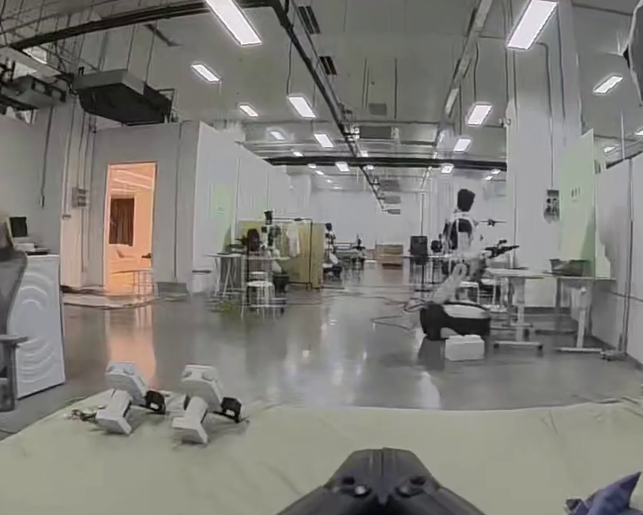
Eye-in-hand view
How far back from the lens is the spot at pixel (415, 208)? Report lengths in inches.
321.9 inches
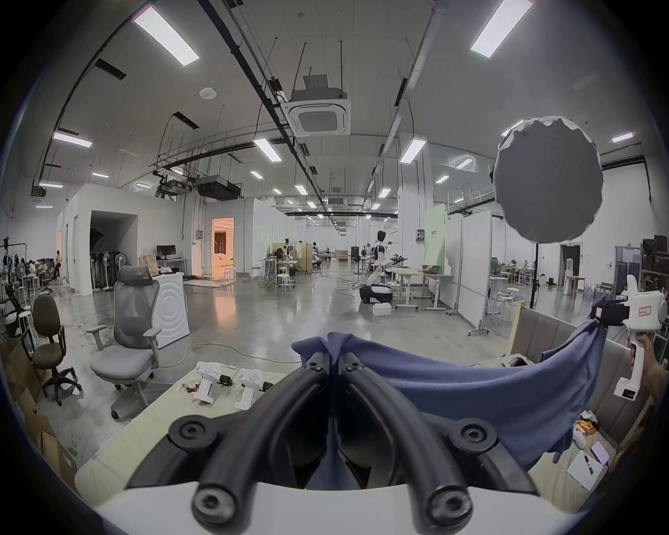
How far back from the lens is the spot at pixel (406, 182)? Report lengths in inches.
229.3 inches
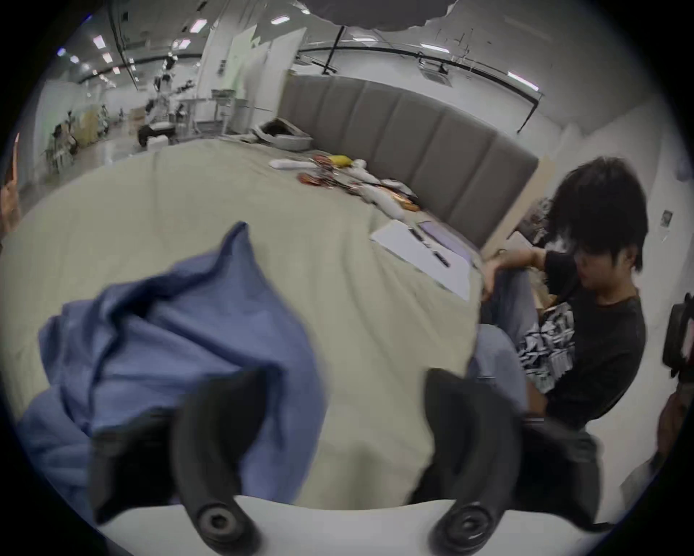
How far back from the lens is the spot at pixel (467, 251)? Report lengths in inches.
19.6 inches
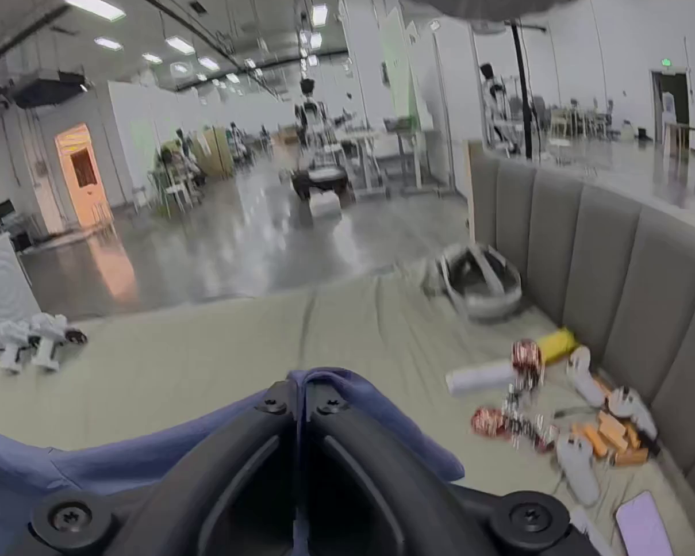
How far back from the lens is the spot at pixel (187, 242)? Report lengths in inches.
137.0 inches
